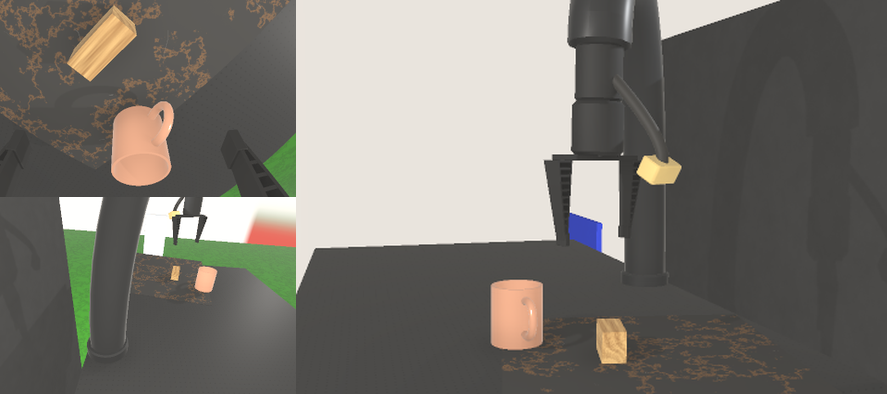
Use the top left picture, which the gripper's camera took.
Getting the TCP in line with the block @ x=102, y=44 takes 2.1cm to the left and 1.5cm up.
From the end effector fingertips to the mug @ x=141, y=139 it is 11.9cm.
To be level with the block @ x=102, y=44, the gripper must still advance 10.4cm.
